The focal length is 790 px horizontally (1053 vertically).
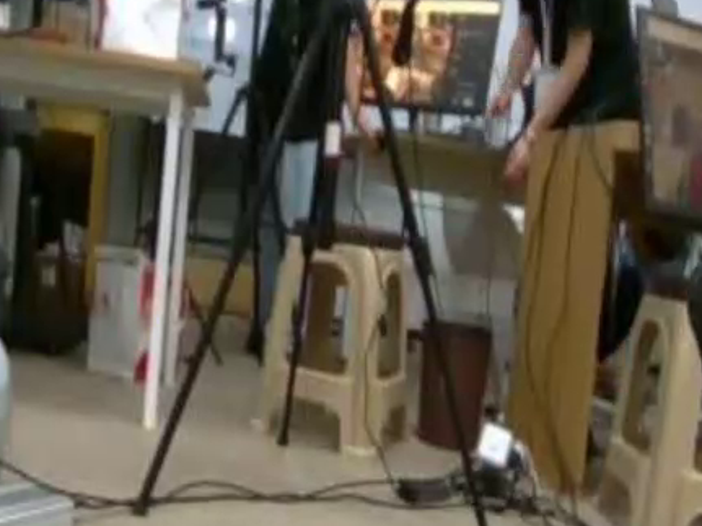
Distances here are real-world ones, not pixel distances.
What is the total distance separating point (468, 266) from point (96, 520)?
192.3cm

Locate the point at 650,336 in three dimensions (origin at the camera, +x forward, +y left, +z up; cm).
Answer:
(182.3, -66.4, -12.3)

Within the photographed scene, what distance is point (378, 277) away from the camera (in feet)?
6.561

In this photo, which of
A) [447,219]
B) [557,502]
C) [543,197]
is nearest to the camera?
[557,502]

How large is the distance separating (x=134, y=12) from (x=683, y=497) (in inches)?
61.20

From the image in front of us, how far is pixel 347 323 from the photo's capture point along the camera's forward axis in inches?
79.96

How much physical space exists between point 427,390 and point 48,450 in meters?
1.027

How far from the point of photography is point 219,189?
156.04 inches

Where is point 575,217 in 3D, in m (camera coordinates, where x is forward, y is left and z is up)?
(2.042, -0.557, 0.085)

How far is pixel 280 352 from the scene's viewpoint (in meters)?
2.123

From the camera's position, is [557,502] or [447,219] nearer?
[557,502]

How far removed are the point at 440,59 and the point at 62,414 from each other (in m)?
1.697

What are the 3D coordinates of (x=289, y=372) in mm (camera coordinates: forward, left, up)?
(2094, 166, -216)

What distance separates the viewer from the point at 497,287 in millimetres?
3047

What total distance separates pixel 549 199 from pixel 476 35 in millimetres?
967

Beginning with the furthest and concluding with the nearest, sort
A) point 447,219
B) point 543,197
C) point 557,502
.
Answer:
point 447,219, point 543,197, point 557,502

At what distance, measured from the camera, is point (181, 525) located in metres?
1.437

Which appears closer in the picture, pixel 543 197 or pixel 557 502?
pixel 557 502

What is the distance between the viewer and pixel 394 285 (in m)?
2.112

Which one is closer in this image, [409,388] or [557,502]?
[557,502]

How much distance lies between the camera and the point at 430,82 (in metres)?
2.975

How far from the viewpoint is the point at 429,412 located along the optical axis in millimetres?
2236

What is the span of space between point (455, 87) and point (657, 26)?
1169 millimetres
